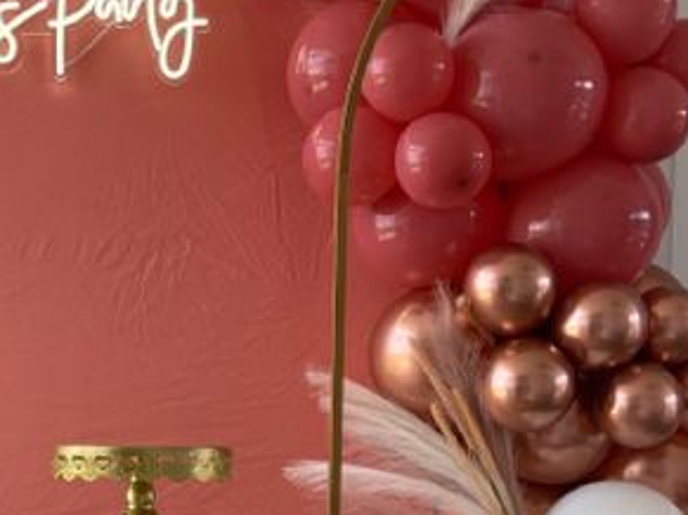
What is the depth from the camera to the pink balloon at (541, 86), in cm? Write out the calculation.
Edges: (525, 9), (525, 183)
Real size parallel to the image plane ≈ 22.6 cm
Size in the image = 183 - 9 = 174 px
Focal length ≈ 1910 px
Depth = focal length × real size / size in the image = 1910 × 22.6 / 174 = 248.1 cm
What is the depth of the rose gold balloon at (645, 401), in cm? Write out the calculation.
Edges: (640, 362), (640, 452)
Real size parallel to the image plane ≈ 11.9 cm
Size in the image = 452 - 362 = 90 px
Depth = focal length × real size / size in the image = 1910 × 11.9 / 90 = 252.5 cm
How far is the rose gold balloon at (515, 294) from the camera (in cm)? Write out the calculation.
Edges: (461, 294), (557, 294)
Real size parallel to the image plane ≈ 12.8 cm
Size in the image = 557 - 461 = 96 px
Depth = focal length × real size / size in the image = 1910 × 12.8 / 96 = 254.7 cm
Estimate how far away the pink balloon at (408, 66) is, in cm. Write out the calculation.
Edges: (404, 20), (404, 126)
Real size parallel to the image plane ≈ 13.8 cm
Size in the image = 126 - 20 = 106 px
Depth = focal length × real size / size in the image = 1910 × 13.8 / 106 = 248.7 cm
